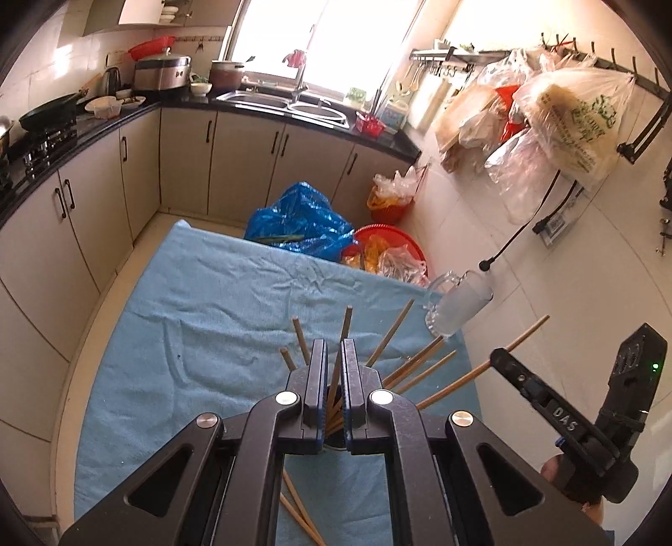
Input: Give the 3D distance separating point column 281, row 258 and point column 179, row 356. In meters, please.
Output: 0.286
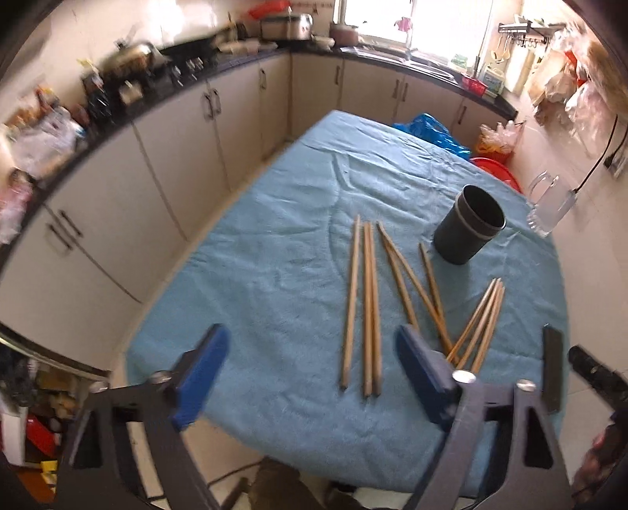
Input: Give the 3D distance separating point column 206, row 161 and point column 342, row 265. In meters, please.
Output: 0.996
